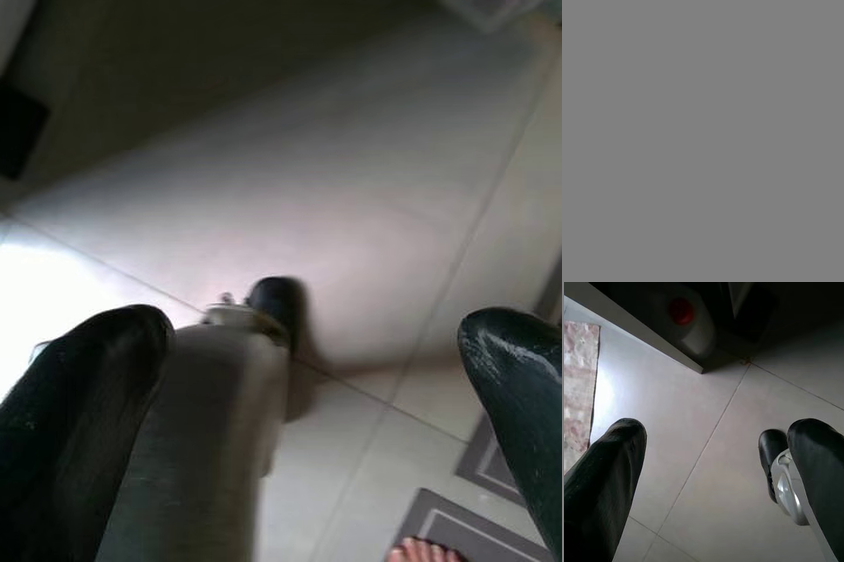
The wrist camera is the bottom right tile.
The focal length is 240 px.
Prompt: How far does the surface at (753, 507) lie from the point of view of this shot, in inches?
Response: Its depth is about 25.9 in.

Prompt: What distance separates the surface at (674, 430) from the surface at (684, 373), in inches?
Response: My estimate is 6.4 in.

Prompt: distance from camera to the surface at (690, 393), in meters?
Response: It's 0.653 m away.

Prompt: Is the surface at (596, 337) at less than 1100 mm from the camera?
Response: Yes.

